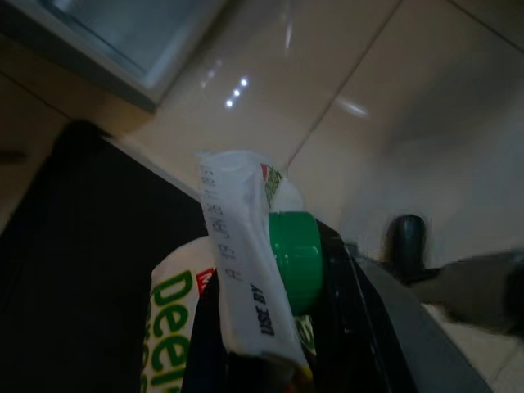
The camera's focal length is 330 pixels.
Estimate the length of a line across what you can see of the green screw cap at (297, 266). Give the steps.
True size ≈ 2.6 cm
Edge pixels: (292, 211), (302, 314)
Size in pixels = √((302 − 292)² + (314 − 211)²) = 103 px
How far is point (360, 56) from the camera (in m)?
0.608
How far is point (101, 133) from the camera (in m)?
0.603
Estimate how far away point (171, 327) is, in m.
0.118
